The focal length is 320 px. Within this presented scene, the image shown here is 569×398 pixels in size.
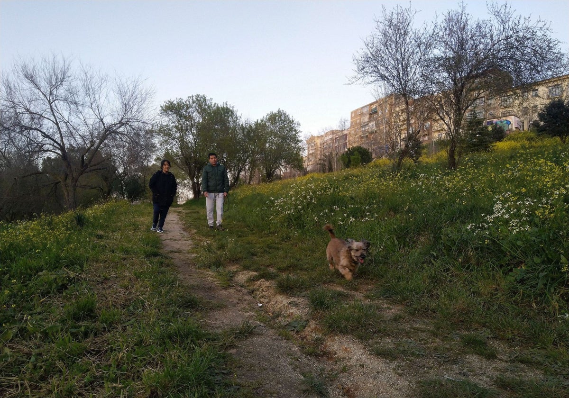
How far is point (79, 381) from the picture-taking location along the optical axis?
2.35m

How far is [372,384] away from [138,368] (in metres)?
1.84

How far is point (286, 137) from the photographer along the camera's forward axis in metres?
36.7

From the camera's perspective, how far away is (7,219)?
24719mm

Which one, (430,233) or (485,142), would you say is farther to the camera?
(485,142)

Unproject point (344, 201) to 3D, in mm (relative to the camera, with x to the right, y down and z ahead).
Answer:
(1594, 57, 8500)

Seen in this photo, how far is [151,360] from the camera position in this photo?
8.45ft

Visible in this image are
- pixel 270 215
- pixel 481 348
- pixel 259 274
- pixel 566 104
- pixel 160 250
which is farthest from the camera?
pixel 566 104

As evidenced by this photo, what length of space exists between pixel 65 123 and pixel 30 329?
21.7 m

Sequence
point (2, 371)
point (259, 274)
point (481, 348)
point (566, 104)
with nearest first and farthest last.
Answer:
point (2, 371), point (481, 348), point (259, 274), point (566, 104)

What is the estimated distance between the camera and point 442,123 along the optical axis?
41.1ft

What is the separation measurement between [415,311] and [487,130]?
15.6 meters

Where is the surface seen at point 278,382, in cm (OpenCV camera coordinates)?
(-5, 143, 248)

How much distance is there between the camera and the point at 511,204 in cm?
506

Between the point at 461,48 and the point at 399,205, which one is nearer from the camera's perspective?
the point at 399,205

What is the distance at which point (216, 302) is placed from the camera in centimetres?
402

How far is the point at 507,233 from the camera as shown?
4352 millimetres

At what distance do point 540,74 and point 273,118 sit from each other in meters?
28.3

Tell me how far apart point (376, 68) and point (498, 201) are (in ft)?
28.1

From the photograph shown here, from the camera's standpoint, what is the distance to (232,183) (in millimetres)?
35500

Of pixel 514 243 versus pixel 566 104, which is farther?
pixel 566 104

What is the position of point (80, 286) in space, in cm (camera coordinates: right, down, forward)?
(-247, 107, 385)

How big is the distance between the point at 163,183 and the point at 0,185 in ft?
71.9
